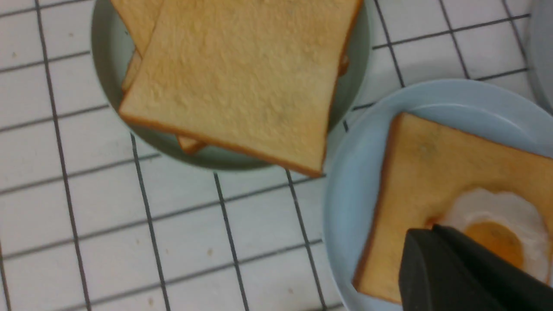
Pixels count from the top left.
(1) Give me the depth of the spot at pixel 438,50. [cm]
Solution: Roughly 31.1 cm
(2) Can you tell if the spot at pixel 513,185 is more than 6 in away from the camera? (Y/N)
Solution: Y
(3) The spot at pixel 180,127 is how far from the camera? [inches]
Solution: Roughly 9.0 in
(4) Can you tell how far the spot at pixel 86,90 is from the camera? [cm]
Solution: Roughly 28.3 cm
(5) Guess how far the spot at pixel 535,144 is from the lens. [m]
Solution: Roughly 0.279 m
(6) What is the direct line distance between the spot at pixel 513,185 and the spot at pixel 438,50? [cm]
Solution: Roughly 11.9 cm
